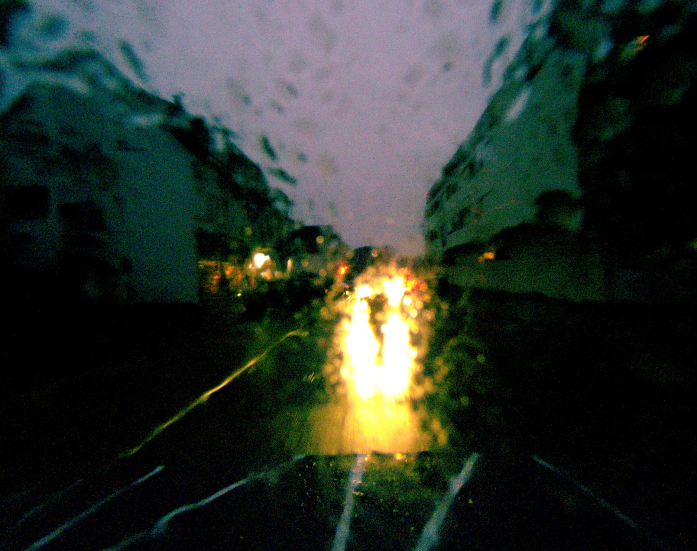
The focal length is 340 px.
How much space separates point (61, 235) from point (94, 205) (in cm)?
209

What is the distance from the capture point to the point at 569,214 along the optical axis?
1112cm

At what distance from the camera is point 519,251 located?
16954mm

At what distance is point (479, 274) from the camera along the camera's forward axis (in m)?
23.4

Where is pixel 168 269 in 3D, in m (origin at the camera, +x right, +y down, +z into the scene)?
(-8.12, -0.26, 15.75)

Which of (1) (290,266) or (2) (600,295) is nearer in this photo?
(2) (600,295)

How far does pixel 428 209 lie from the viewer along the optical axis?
4592cm

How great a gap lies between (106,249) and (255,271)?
988cm

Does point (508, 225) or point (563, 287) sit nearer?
point (563, 287)

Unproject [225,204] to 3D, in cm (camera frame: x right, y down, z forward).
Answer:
(-685, -396, 1934)

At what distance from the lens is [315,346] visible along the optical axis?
27.8 feet

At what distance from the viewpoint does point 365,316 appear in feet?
51.9

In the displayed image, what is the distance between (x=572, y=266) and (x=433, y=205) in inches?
1032

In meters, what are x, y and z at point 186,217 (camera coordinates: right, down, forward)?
(-7.27, -2.60, 15.66)

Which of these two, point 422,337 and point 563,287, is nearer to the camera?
point 422,337

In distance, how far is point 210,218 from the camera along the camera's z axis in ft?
57.6

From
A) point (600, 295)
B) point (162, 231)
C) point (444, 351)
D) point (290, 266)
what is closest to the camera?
point (444, 351)

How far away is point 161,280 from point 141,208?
3.33 metres

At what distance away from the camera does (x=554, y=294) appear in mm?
13545

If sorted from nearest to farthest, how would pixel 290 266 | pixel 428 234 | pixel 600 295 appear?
pixel 600 295 → pixel 290 266 → pixel 428 234

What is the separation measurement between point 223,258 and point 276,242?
36.8ft

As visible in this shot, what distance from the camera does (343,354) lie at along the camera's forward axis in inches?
296

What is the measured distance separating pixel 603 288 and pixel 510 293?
7.47 metres
